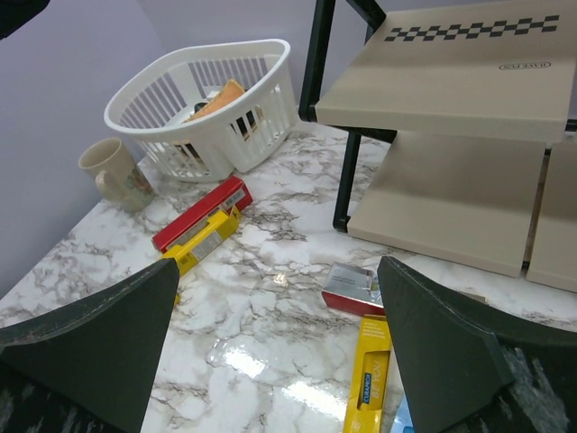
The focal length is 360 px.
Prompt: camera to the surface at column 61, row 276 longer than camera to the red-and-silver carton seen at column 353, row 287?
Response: Yes

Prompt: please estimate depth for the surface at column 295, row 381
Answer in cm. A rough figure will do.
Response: 43cm

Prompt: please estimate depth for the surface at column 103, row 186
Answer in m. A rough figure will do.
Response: 0.65m

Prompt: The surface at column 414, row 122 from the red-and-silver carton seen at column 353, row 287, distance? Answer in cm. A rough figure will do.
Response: 21cm

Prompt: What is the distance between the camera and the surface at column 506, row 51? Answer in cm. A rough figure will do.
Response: 36cm

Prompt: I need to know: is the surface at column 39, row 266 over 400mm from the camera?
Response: Yes

